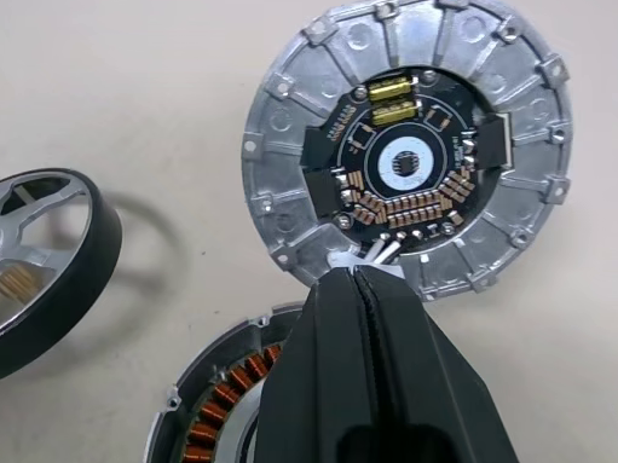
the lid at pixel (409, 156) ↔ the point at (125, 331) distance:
0.110m
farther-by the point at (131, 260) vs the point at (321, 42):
0.065m
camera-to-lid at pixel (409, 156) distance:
0.133m
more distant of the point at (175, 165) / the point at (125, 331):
The point at (175, 165)
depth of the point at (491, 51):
0.119m
